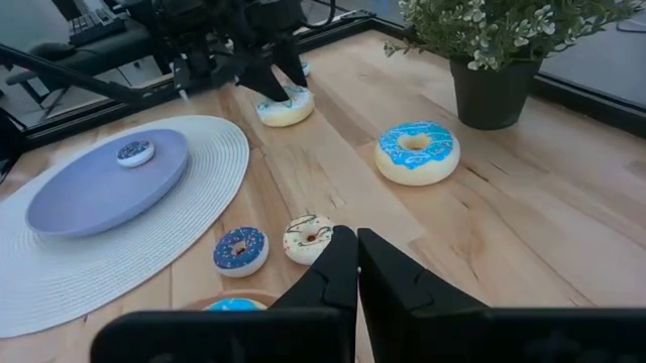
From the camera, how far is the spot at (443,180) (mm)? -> I'd say 314 millimetres.
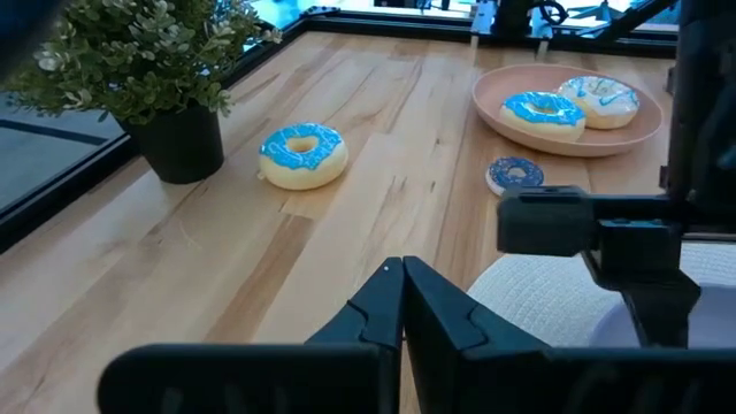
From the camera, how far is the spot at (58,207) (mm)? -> I'd say 323 millimetres.
